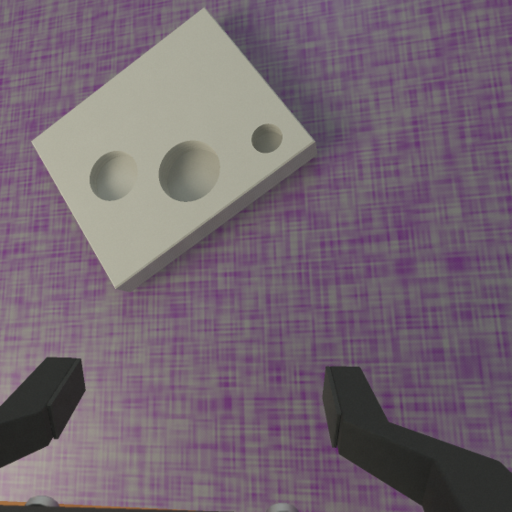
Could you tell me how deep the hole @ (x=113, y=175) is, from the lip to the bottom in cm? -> 0.5
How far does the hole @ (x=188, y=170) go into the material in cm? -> 0.8
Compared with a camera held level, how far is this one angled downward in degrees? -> 74
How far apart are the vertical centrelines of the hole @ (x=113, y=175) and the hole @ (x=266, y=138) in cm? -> 5.7
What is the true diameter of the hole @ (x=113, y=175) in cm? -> 1.9
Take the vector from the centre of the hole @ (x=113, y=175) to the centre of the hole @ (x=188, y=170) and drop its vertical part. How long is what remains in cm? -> 2.9
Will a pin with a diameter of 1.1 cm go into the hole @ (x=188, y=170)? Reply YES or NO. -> YES
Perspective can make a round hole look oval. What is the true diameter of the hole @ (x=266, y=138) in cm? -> 1.1
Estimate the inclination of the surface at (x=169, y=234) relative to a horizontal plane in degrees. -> 0
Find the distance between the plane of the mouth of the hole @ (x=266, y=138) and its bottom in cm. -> 0.6
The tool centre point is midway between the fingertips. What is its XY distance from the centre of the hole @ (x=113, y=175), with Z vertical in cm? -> 8.1
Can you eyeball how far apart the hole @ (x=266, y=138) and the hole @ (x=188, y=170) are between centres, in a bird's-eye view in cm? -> 2.9
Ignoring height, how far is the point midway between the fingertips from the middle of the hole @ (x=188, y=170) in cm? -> 6.9
